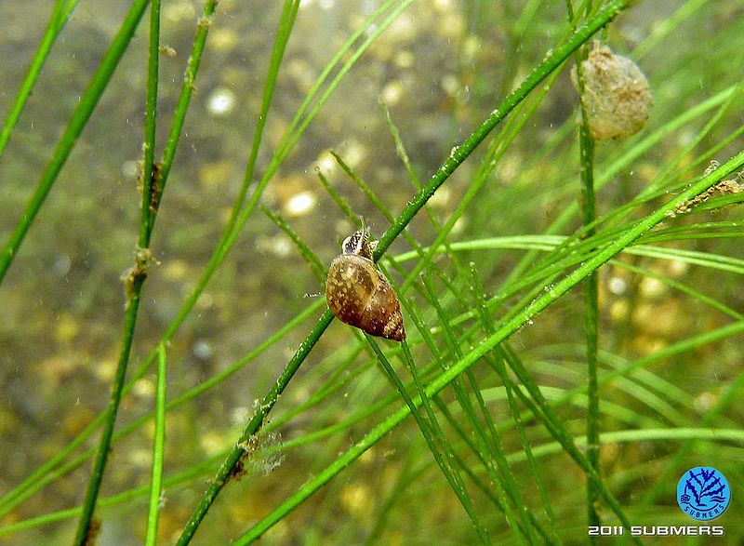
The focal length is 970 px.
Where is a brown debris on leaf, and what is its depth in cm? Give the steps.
Pixel: (613, 94)
Edge pixels: (596, 42), (626, 136)
Size in the image = √((626 - 596)² + (136 - 42)²) = 99 px
Actual size ≈ 1.1 cm
Distance = focal length · actual size / size in the image = 970 · 1.1 / 99 = 10.8 cm
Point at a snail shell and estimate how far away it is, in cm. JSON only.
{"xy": [363, 290], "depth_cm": 8.4}
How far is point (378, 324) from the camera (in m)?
0.086
